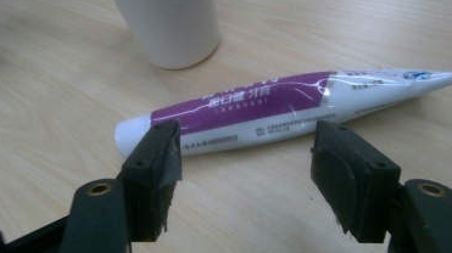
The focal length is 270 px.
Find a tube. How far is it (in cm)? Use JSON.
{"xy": [269, 112], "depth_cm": 15.3}
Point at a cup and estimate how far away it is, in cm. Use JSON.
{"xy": [168, 16], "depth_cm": 17.8}
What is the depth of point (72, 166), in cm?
18.1
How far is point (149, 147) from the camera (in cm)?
7.9
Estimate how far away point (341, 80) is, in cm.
14.9
